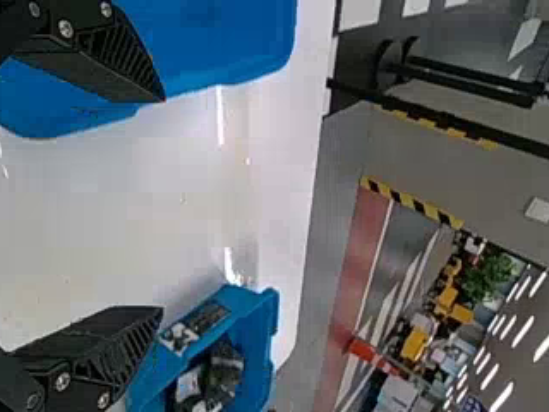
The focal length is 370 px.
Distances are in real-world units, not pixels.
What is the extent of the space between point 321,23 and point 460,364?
36.670 ft

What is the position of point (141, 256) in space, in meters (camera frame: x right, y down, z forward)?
(-0.142, 0.054, 0.407)

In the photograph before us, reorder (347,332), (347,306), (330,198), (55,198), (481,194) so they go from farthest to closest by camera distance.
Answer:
(347,332), (347,306), (330,198), (481,194), (55,198)

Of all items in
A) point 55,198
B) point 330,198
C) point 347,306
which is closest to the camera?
point 55,198

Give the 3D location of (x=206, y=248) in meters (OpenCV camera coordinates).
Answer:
(-0.087, 0.054, 0.486)

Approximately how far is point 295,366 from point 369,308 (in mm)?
1806

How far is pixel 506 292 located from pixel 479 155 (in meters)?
9.203

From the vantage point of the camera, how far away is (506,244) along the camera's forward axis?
2.253 metres

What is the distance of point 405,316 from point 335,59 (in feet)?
25.039

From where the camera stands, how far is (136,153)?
34.9 cm

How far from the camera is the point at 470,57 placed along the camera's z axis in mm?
3808

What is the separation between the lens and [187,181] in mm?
411

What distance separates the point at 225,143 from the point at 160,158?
8.5cm

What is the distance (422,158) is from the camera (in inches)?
94.37

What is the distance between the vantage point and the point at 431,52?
290.2 cm

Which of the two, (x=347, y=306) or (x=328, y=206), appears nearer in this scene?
(x=328, y=206)

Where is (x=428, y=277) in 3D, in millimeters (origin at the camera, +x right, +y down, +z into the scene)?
(3515, 1631, 8278)

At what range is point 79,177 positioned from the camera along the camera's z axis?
31.8cm

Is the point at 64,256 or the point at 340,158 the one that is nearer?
the point at 64,256

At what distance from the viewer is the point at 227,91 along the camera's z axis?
39.8 centimetres

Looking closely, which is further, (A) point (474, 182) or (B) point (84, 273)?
(A) point (474, 182)

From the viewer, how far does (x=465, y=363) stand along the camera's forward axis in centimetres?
952.6

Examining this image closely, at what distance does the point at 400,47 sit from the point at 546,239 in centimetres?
147.8
